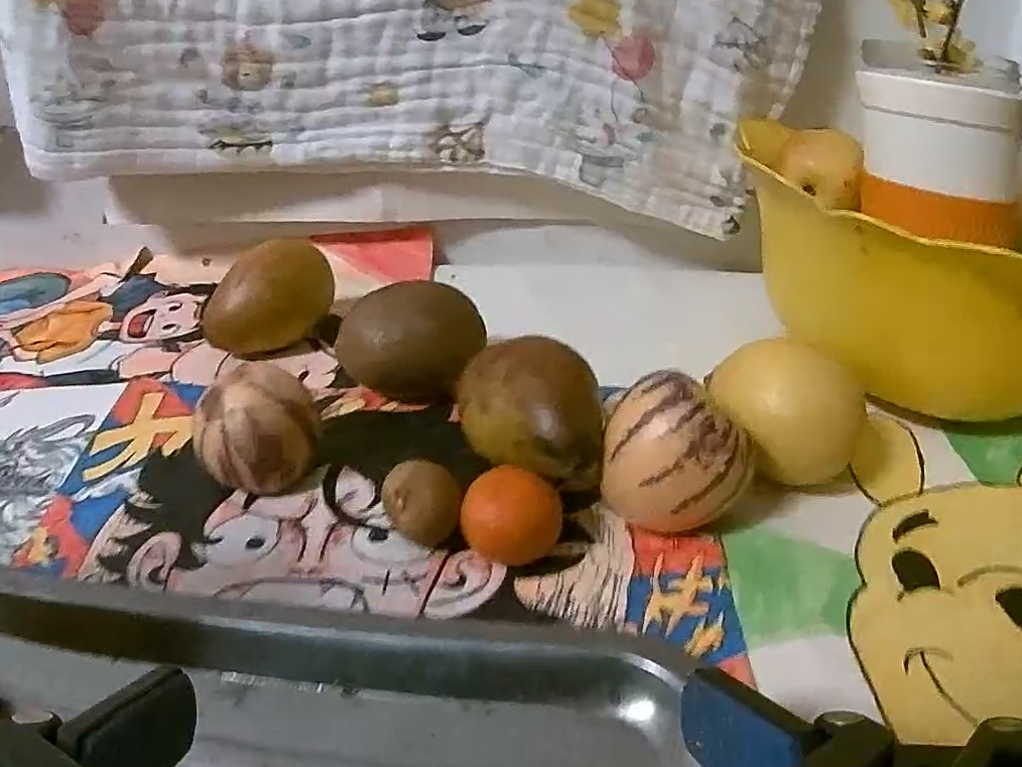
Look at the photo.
Question: If you guide a person facing the camera toward the striped pale melon at (678, 459) by clock directions, with 12 straight ahead, is it closer to 9 o'clock or 3 o'clock?
Options: 9 o'clock | 3 o'clock
Answer: 9 o'clock

Question: If someone wrongly assumed the brown fruit at (275, 290) and the striped pale melon at (678, 459) were equally far from the camera, would they underestimate or overestimate how big the brown fruit at (275, 290) is compared with the striped pale melon at (678, 459)?
Options: overestimate | underestimate
Answer: underestimate

Question: Counting the striped pale melon at (678, 459) and the brown fruit at (275, 290), how many lie further right in the image than the brown fruit at (275, 290): none or one?
Options: one | none
Answer: one

